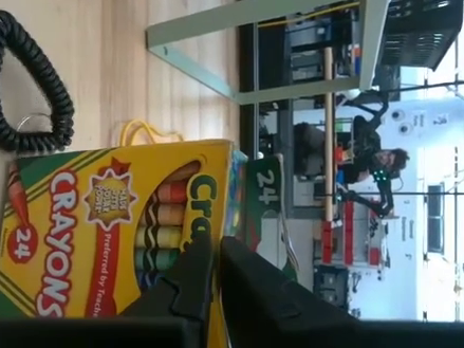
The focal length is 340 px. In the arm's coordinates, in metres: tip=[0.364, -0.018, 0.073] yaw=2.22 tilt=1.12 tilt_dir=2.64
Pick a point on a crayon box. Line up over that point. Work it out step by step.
Crayon box: at (109, 205)
Spot straight below the gripper: (22, 232)
Offset right in the image: about -0.007 m, after correcting for the viewing angle (in raw pixels, the point is right of the landing spot)
Offset up in the image: about 0.013 m
Image right, in the arm's axes = (cos(yaw), sin(yaw)) = (cos(2.22), sin(2.22)) = (-0.605, 0.797)
Image up, in the arm's axes = (-sin(yaw), cos(yaw)) = (-0.797, -0.605)
Move = offset right * image right + offset up * image up = -0.007 * (-0.605, 0.797) + 0.013 * (-0.797, -0.605) = (-0.006, -0.013) m
Goal = tip + move = (0.364, -0.018) + (-0.006, -0.013) = (0.358, -0.031) m
Distance to move = sqrt((-0.006)^2 + (-0.013)^2) = 0.014 m
Already lined up (within 0.02 m)? 0.014 < 0.02, so yes
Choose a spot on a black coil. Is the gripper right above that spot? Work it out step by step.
Black coil: at (1, 33)
Spot straight below the gripper: (22, 232)
Offset right in the image: about -0.021 m
Offset up in the image: about 0.078 m
Image right, in the arm's axes = (cos(yaw), sin(yaw)) = (cos(2.22), sin(2.22)) = (-0.605, 0.797)
Image up, in the arm's axes = (-sin(yaw), cos(yaw)) = (-0.797, -0.605)
Move = offset right * image right + offset up * image up = -0.021 * (-0.605, 0.797) + 0.078 * (-0.797, -0.605) = (-0.049, -0.064) m
Goal = tip + move = (0.364, -0.018) + (-0.049, -0.064) = (0.315, -0.082) m
Distance to move = sqrt((-0.049)^2 + (-0.064)^2) = 0.081 m
Lined up (within 0.02 m)? 0.081 >= 0.02, so no
